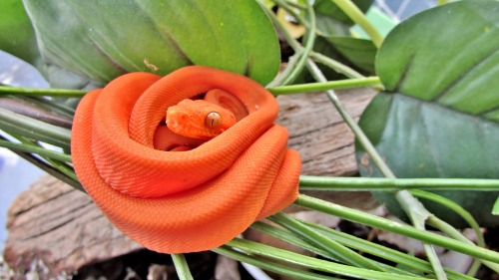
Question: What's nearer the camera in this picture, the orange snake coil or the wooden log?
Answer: orange snake coil

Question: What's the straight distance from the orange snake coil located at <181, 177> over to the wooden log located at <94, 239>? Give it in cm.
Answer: 11.3

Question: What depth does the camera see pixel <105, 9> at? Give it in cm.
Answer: 23.7

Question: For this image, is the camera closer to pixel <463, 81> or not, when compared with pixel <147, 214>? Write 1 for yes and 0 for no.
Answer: 0

